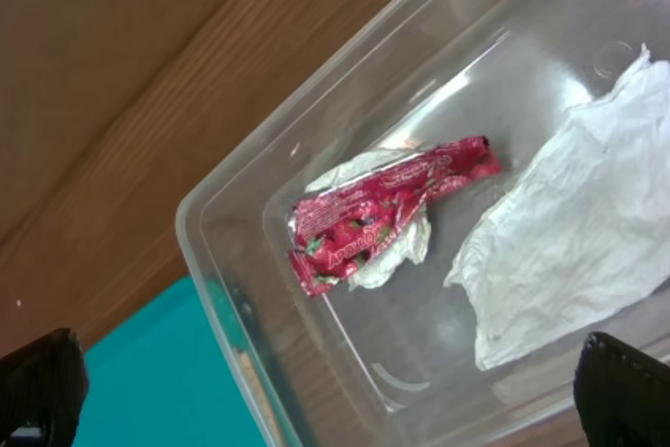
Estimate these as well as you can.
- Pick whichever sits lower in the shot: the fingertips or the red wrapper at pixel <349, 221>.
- the fingertips
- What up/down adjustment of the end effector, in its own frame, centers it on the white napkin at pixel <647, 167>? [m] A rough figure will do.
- down 0.04 metres
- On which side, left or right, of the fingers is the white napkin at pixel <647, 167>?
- right
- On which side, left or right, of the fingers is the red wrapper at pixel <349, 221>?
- right
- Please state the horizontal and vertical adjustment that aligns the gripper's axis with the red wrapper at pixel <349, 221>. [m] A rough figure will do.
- right 0.01 metres; down 0.09 metres
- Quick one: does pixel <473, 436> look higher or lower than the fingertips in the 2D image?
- lower
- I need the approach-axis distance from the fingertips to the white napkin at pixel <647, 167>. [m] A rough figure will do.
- 0.17 metres
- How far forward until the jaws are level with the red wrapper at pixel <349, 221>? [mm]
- 202 millimetres
